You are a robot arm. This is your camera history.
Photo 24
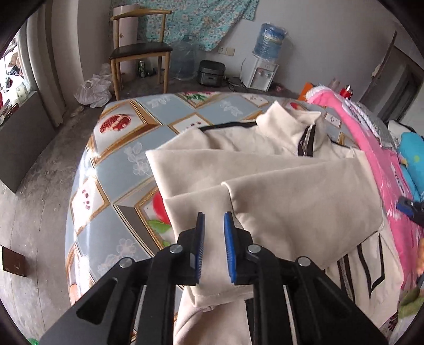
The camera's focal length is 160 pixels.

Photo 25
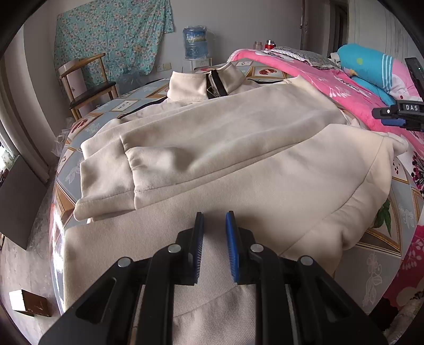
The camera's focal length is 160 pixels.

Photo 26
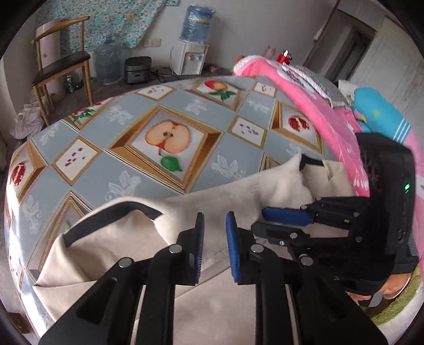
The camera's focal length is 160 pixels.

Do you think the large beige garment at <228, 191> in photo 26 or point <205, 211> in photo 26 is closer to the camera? point <205, 211> in photo 26
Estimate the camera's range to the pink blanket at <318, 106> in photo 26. It's about 41.0 cm away.
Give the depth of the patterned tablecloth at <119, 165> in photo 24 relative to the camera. 20.0 cm, roughly.
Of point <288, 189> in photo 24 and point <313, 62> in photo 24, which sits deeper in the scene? Point <313, 62> in photo 24 is more distant.
